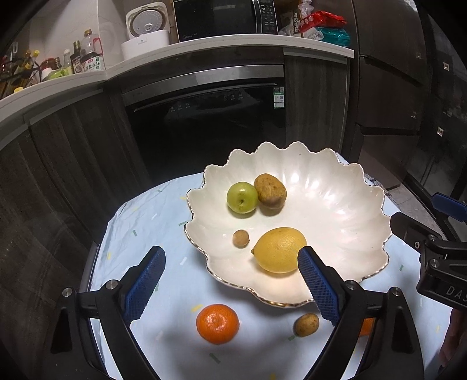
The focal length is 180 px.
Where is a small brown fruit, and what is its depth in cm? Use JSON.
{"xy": [306, 324], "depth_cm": 13.9}
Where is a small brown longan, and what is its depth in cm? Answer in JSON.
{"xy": [240, 239], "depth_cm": 23.5}
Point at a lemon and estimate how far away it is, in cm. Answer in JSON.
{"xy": [279, 249], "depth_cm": 17.7}
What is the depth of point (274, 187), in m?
0.273
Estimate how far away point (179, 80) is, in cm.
49.0
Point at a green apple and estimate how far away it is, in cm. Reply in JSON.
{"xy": [242, 197], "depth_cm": 25.9}
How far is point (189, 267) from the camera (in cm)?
23.0
